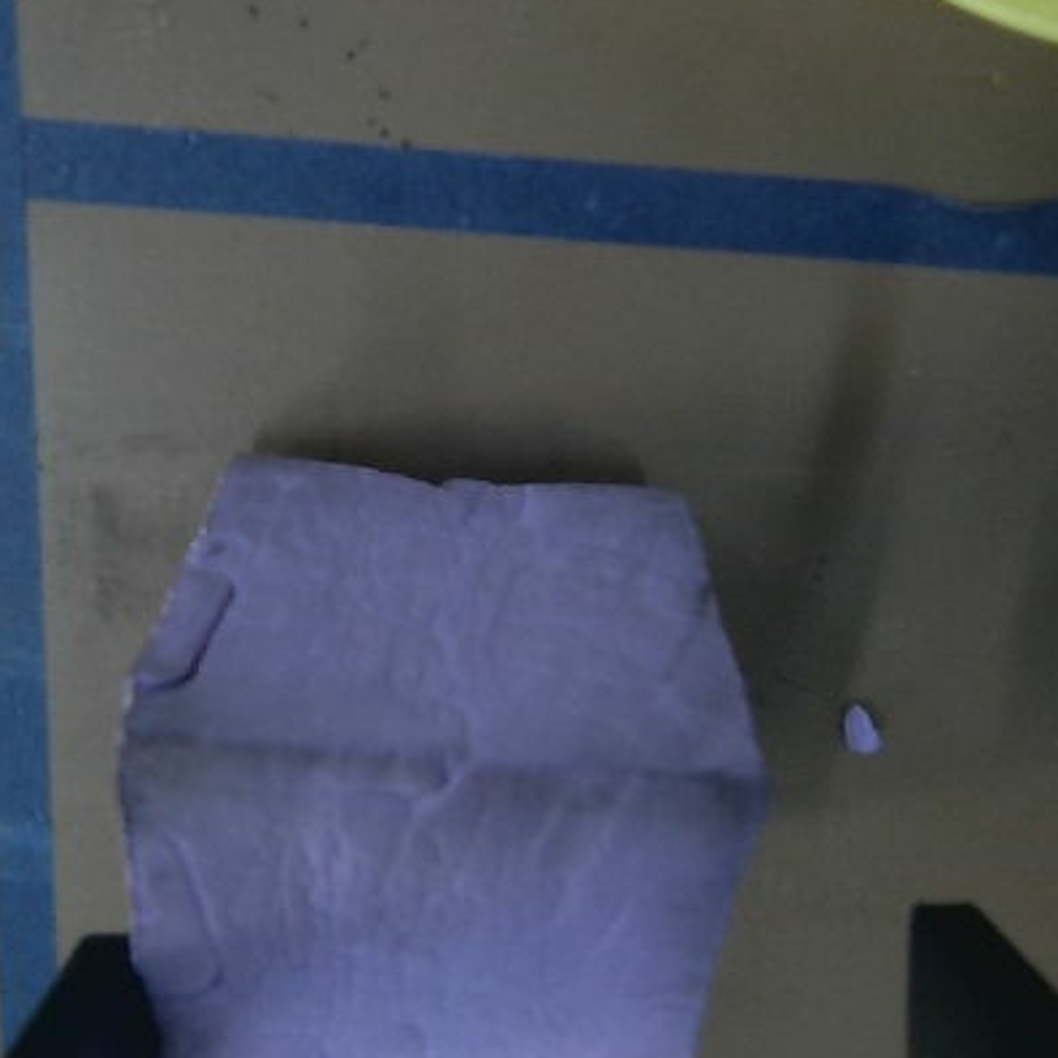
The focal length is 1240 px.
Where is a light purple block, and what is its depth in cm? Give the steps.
Position in the image: (441, 761)
Edge pixels: (122, 790), (761, 790)
Size in the image = 761 − 122 = 639 px
Actual size ≈ 5.9 cm
Depth = focal length × actual size / size in the image = 1240 × 5.9 / 639 = 11.4 cm
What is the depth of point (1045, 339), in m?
0.16
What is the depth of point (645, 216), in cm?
15.6
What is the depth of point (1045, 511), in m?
0.17
